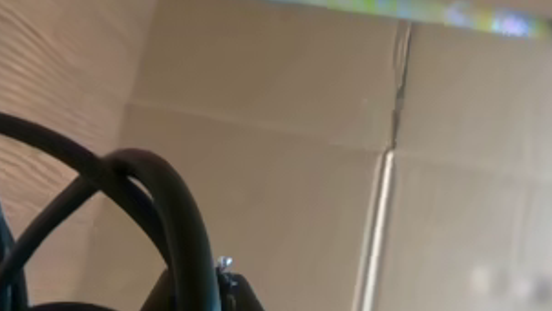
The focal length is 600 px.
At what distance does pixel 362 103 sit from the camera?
93.8 centimetres

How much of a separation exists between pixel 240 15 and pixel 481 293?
550 millimetres

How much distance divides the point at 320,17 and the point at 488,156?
0.331 m

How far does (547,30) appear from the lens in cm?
93.3

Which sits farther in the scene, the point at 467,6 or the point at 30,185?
the point at 467,6

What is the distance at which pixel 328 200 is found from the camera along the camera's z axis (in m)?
0.917

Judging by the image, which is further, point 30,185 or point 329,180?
point 329,180

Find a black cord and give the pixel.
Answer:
(176, 218)

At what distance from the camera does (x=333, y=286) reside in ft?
2.947

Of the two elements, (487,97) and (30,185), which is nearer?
(30,185)

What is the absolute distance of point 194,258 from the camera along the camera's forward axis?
82 mm

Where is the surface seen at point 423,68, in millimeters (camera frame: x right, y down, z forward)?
(225, -136, 941)

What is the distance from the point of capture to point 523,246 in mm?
891

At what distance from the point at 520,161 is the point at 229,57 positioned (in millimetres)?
462

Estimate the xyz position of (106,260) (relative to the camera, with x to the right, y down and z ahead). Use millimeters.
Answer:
(-260, 160, 910)

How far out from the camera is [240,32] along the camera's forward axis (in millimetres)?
966

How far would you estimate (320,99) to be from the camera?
0.941 m

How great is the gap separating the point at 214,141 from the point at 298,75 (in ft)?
0.557
